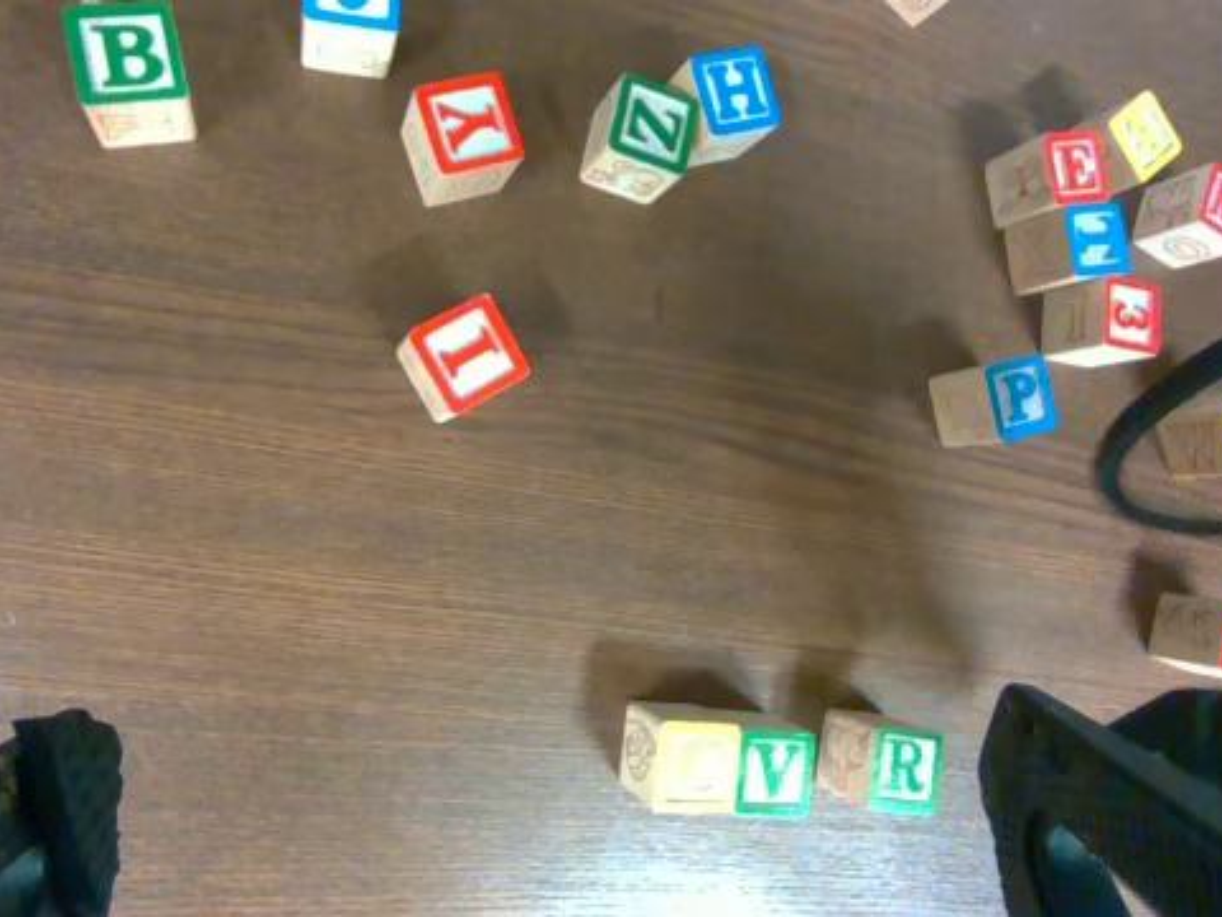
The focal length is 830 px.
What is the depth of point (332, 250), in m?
0.28
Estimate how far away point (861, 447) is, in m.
0.34
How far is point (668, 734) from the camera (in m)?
0.28
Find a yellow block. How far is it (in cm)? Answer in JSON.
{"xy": [1144, 131], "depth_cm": 35.3}
